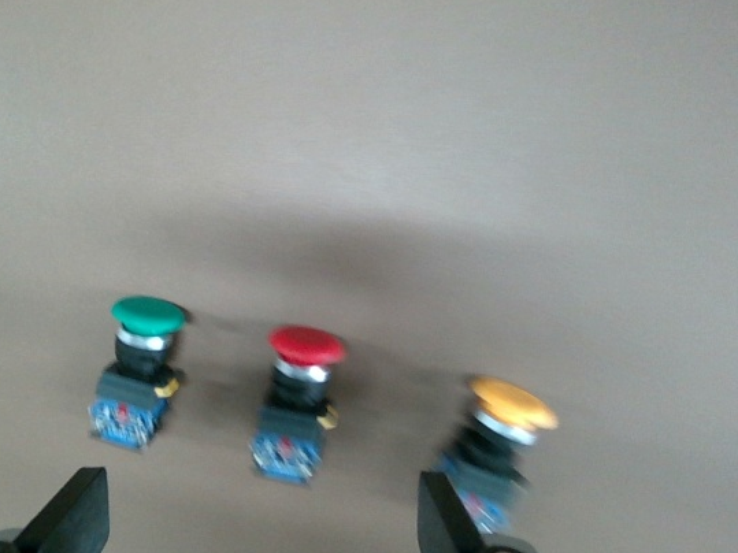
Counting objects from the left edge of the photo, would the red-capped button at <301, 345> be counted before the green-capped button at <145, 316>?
no
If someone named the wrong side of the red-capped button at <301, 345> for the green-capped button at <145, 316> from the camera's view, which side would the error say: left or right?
right
